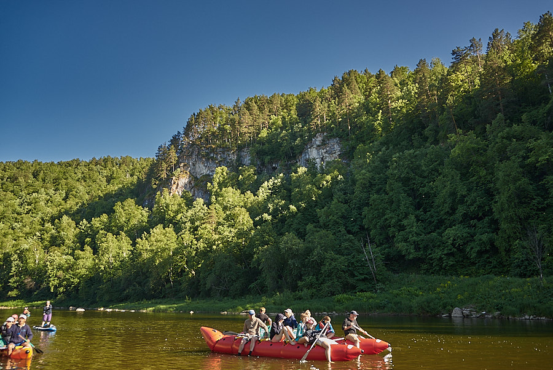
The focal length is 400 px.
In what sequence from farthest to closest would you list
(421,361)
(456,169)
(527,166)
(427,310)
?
(456,169) → (527,166) → (427,310) → (421,361)

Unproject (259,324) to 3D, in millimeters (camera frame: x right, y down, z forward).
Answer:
(-723, 5942, 17188)

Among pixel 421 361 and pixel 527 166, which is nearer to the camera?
pixel 421 361

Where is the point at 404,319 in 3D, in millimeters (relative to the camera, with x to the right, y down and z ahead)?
(10206, 10720, 32000)

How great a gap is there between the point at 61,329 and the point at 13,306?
202 feet

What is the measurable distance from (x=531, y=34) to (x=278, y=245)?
52.8 meters

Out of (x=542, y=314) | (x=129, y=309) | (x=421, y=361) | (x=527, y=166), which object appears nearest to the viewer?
(x=421, y=361)

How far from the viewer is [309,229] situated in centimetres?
5681

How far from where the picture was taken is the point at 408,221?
50562 millimetres

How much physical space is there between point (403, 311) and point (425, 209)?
73.4ft

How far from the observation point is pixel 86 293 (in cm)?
7800

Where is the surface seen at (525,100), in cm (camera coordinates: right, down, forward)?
(3395, -1150, 5488)

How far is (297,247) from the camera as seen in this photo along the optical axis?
1964 inches

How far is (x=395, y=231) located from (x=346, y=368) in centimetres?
4142

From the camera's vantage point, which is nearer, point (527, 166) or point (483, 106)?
point (527, 166)

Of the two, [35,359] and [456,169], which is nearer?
[35,359]

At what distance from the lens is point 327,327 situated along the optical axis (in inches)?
641

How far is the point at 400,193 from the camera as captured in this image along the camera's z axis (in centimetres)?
5575

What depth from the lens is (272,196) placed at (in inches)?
3063

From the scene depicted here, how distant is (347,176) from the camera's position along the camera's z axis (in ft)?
250

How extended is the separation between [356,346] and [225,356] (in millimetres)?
5386

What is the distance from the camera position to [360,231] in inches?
2375

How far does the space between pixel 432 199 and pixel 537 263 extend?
20433 millimetres
